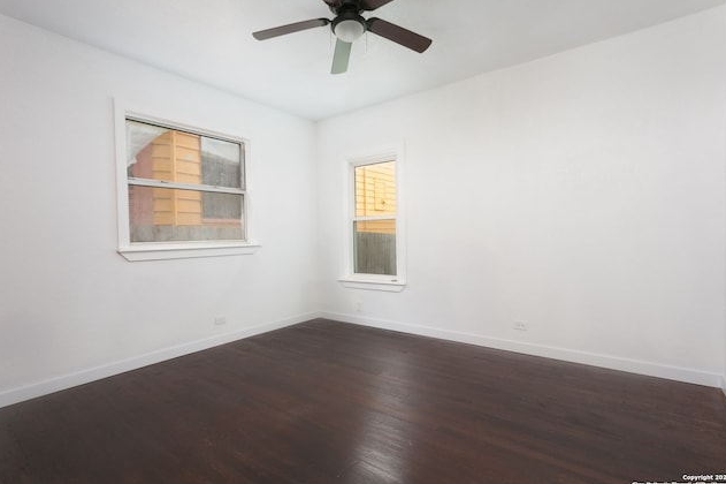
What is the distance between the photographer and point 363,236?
14.9 feet

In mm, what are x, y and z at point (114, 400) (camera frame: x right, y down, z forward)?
(-1787, 1137, 2449)

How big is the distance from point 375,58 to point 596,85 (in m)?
1.87

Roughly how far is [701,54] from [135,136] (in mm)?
4590

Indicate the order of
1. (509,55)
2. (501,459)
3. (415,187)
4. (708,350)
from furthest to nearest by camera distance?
1. (415,187)
2. (509,55)
3. (708,350)
4. (501,459)

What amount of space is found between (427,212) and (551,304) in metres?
1.52

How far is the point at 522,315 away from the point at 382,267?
173cm

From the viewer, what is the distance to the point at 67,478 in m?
1.66

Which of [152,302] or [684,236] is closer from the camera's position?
[684,236]

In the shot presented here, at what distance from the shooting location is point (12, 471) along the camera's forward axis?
171 cm

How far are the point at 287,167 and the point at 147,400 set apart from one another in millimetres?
2932

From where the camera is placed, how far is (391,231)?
421 cm

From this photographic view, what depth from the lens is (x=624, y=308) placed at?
2.77 m

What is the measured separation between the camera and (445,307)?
12.1ft

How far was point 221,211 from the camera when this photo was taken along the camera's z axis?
3.81 m

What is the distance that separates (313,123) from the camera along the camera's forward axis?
4.79 m

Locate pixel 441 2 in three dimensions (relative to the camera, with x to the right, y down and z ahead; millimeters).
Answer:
(524, -1601, 2287)

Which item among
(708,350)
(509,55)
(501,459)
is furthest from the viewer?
(509,55)

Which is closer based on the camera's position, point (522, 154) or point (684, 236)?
point (684, 236)

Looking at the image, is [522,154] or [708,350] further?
[522,154]

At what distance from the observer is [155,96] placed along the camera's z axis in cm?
315

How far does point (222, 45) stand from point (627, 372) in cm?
422

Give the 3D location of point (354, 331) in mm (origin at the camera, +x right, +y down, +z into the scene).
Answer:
(-97, 1073, 4098)
